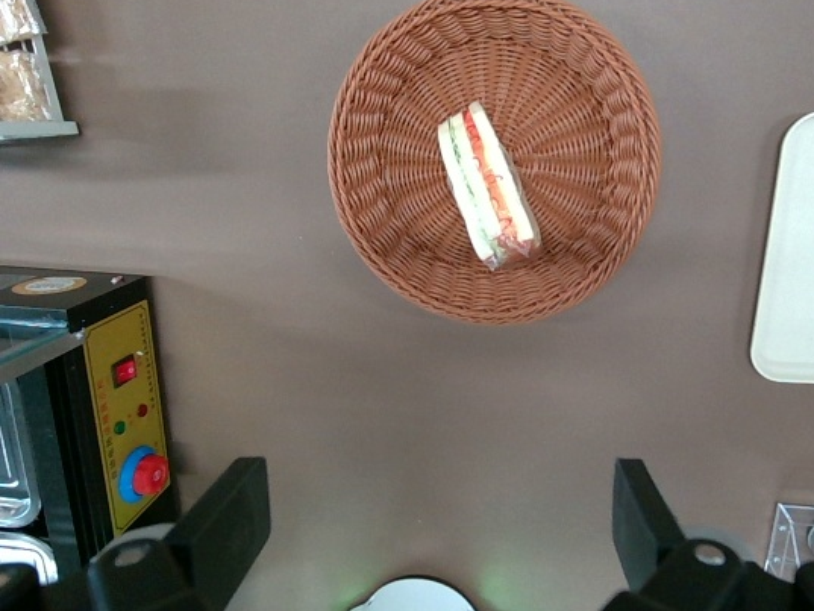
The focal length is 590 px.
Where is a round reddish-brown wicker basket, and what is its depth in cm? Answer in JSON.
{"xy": [591, 135], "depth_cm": 53.9}
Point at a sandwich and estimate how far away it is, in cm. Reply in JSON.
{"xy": [488, 184], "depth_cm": 48.1}
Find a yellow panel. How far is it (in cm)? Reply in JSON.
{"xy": [114, 425], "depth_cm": 59.2}
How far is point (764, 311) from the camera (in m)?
0.580
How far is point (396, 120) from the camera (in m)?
0.551
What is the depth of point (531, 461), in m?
0.653
